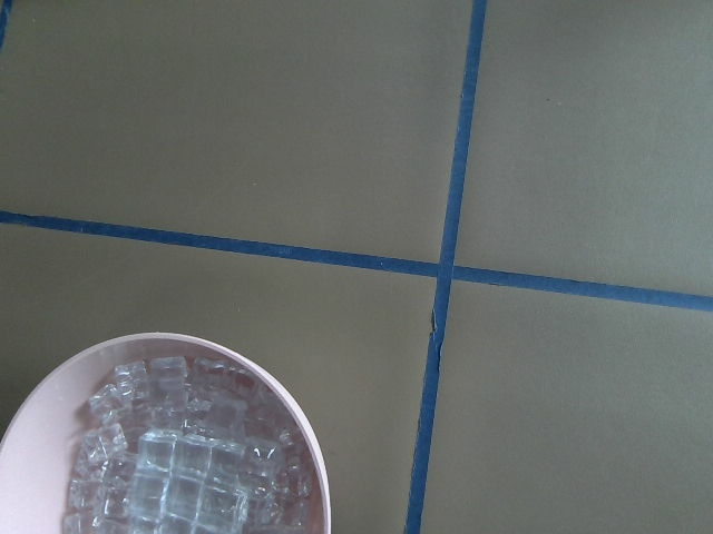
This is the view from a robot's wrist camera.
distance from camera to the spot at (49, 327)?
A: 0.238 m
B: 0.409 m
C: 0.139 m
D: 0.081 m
B
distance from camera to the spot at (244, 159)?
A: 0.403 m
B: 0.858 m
A
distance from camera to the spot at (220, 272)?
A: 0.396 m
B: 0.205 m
A
